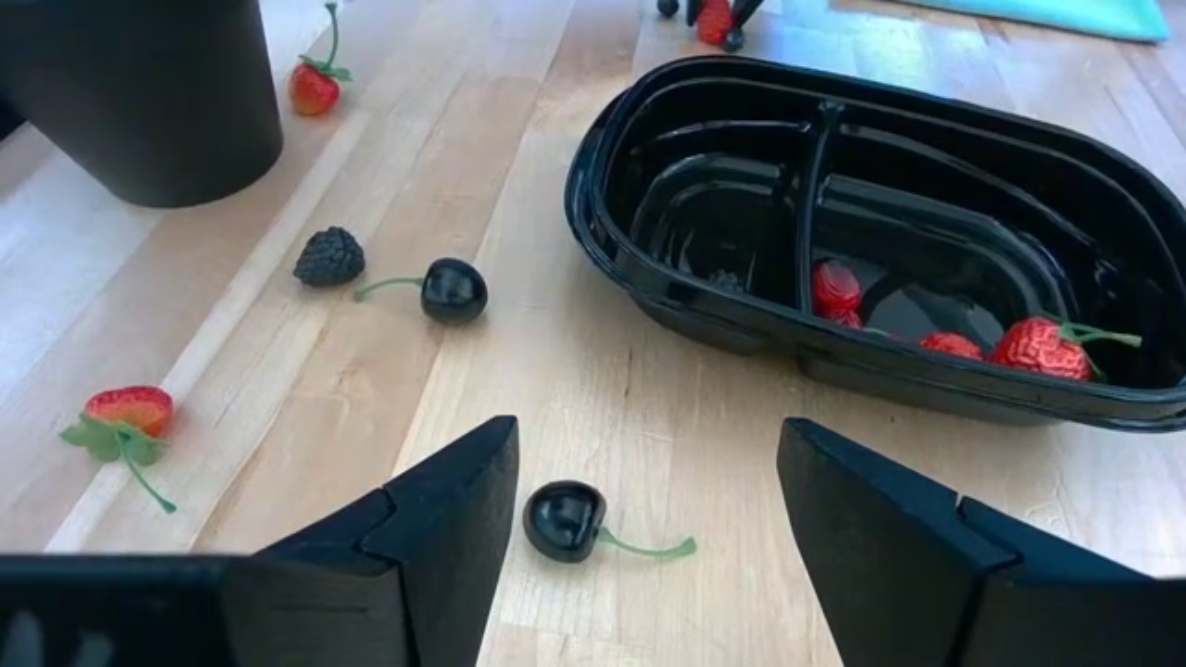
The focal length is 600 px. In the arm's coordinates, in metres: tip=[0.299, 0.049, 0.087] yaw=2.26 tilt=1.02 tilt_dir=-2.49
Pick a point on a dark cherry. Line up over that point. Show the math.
Dark cherry: at (566, 519)
Spot straight below the gripper: (612, 595)
Offset right in the image ~ -0.015 m
Offset up in the image ~ 0.016 m
Image right, in the arm's axes = (cos(yaw), sin(yaw)) = (cos(2.26), sin(2.26)) = (-0.636, 0.772)
Image up, in the arm's axes = (-sin(yaw), cos(yaw)) = (-0.772, -0.636)
Move = offset right * image right + offset up * image up = -0.015 * (-0.636, 0.772) + 0.016 * (-0.772, -0.636) = (-0.003, -0.022) m
New position = tip + move = (0.299, 0.049) + (-0.003, -0.022) = (0.296, 0.027) m
Distance to move = sqrt((-0.003)**2 + (-0.022)**2) = 0.022 m
Lined up before moving (within 0.02 m)? 0.022 >= 0.02, so no
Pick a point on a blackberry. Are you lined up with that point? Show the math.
Blackberry: at (328, 256)
Spot straight below the gripper: (612, 595)
Offset right in the image ~ -0.113 m
Offset up in the image ~ 0.120 m
Image right, in the arm's axes = (cos(yaw), sin(yaw)) = (cos(2.26), sin(2.26)) = (-0.636, 0.772)
Image up, in the arm's axes = (-sin(yaw), cos(yaw)) = (-0.772, -0.636)
Move = offset right * image right + offset up * image up = -0.113 * (-0.636, 0.772) + 0.120 * (-0.772, -0.636) = (-0.021, -0.164) m
New position = tip + move = (0.299, 0.049) + (-0.021, -0.164) = (0.278, -0.115) m
Distance to move = sqrt((-0.021)**2 + (-0.164)**2) = 0.165 m
Lined up (within 0.02 m)? 0.165 >= 0.02, so no
